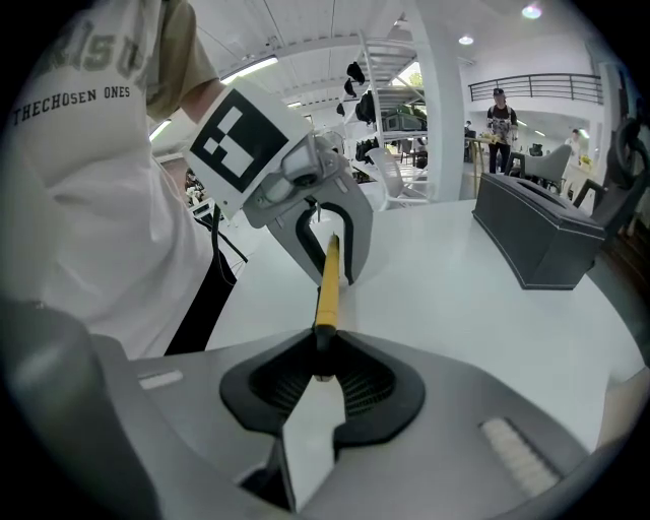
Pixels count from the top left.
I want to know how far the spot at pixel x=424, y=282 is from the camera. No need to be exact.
6 inches
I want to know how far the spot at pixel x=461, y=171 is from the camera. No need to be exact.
38 inches
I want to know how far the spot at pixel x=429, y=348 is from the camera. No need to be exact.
4 inches
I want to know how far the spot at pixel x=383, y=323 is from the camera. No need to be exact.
5 inches
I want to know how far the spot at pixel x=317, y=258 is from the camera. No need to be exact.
6 inches
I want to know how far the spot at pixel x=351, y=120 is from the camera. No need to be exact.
82 inches
